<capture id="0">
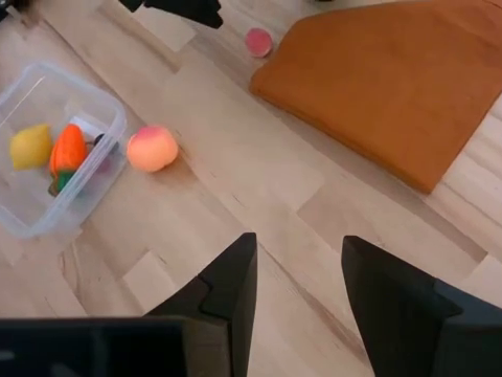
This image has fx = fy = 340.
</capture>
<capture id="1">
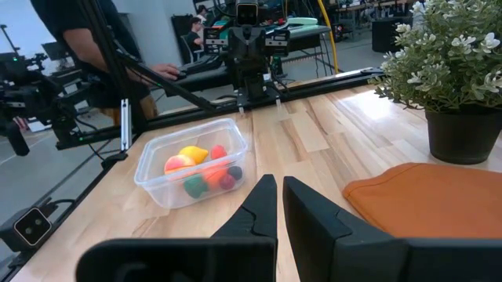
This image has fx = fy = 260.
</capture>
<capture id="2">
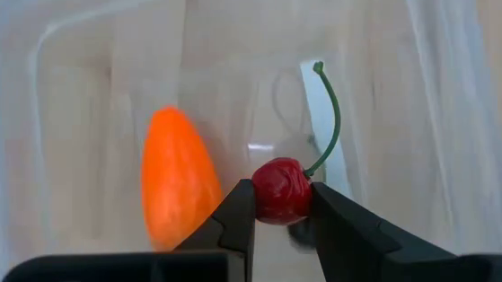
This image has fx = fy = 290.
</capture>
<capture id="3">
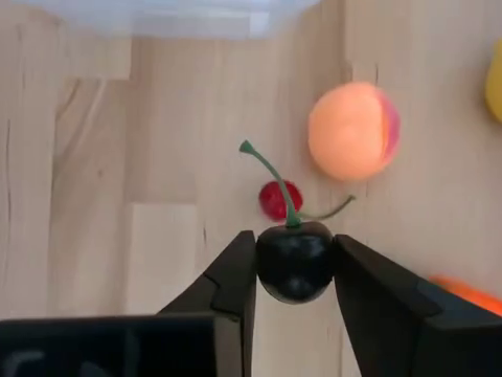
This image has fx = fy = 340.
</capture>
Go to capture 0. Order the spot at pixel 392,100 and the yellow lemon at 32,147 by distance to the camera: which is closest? The spot at pixel 392,100 is closest.
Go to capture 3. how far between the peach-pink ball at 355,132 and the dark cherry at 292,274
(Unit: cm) approx 10.1 centimeters
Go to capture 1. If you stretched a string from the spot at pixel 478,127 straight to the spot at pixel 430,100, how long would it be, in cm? Around 6.4 centimeters, point to point.
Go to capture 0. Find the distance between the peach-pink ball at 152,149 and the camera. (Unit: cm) About 36.3 centimeters from the camera.
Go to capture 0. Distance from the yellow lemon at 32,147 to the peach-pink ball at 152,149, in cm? Just about 16.4 centimeters.
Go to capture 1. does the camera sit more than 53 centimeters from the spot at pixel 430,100 No.
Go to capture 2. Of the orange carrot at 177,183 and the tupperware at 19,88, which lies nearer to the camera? Going with the orange carrot.
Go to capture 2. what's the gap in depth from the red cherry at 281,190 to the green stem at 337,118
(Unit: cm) Around 4.5 centimeters, I think.
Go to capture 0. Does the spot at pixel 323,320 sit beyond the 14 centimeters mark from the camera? Yes.
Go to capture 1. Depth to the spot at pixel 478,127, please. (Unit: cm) It's 30.4 centimeters away.
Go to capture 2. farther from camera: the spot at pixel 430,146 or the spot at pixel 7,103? Looks like the spot at pixel 7,103.
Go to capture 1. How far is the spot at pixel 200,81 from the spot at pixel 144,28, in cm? I get 447.5 centimeters.
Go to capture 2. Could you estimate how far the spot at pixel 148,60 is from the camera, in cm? I'd say 17.4 centimeters.
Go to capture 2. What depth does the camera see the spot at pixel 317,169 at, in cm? I'd say 15.0 centimeters.
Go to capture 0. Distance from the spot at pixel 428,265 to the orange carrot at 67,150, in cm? Close to 39.6 centimeters.
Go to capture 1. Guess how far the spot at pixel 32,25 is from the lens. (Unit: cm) Somewhere near 379.4 centimeters.
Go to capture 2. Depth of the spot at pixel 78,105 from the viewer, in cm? The depth is 18.2 centimeters.
